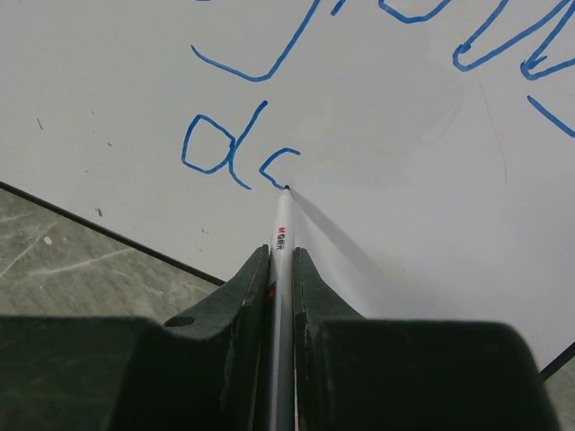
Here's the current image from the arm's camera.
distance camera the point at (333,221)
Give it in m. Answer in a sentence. From the look of it, the point at (333,221) is 0.191 m from the camera.
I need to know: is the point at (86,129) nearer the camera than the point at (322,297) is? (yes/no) No
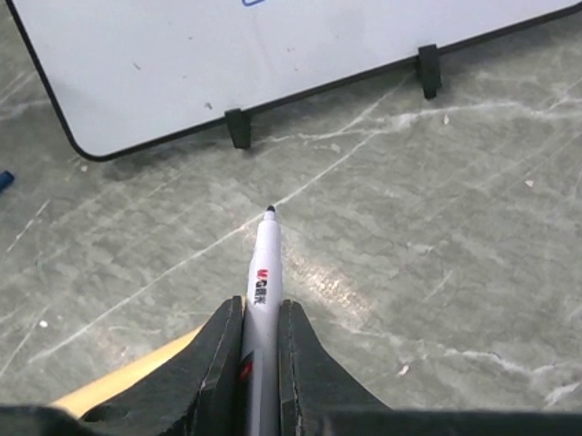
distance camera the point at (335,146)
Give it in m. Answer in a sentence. From the look of it, the point at (335,146) is 0.424 m from the camera.
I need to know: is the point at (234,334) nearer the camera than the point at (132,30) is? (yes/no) Yes
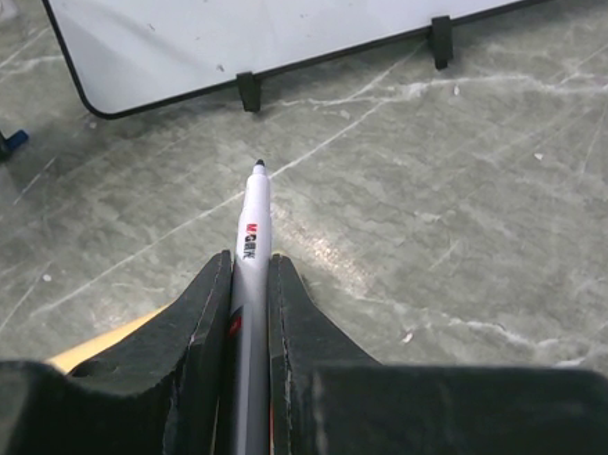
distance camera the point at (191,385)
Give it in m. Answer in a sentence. From the look of it, the point at (191,385) is 0.079 m from the camera.
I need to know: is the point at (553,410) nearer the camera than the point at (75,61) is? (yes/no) Yes
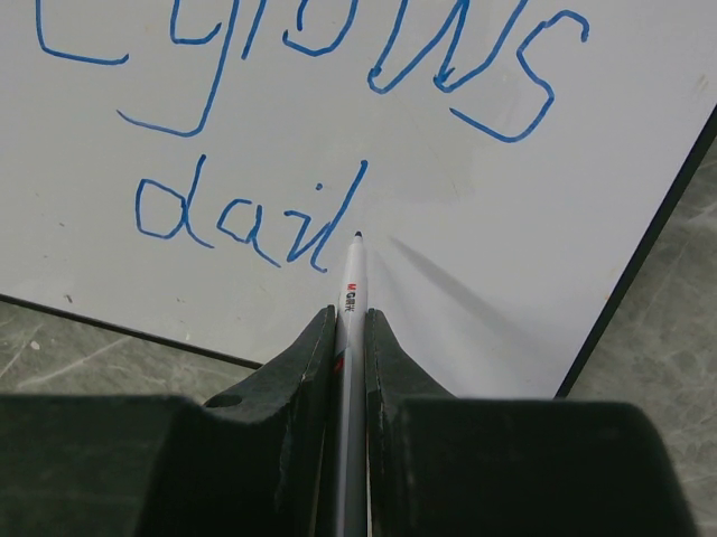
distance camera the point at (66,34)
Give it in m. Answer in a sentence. From the look of it, the point at (66,34) is 0.196 m from the camera.
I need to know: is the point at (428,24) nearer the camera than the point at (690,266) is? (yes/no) Yes
